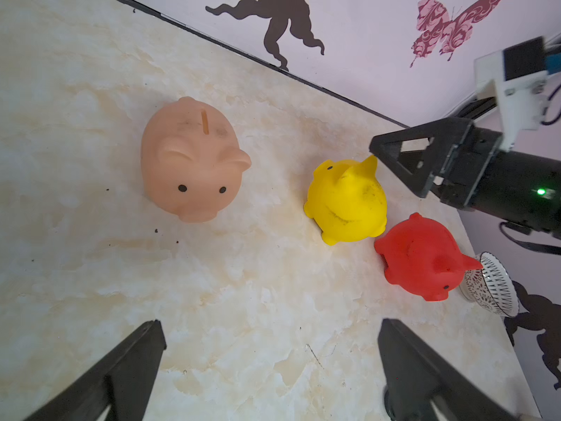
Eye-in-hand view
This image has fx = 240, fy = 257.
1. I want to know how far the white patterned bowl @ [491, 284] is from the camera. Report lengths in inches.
Close to 19.1 in.
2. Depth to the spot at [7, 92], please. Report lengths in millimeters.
Estimated at 230 mm.
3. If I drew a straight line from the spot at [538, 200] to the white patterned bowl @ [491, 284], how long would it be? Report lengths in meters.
About 0.380 m.
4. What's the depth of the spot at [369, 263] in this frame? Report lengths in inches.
Approximately 16.2 in.
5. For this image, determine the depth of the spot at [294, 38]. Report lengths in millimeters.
That's 481 mm.
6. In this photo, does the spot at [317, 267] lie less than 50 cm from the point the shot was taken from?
yes
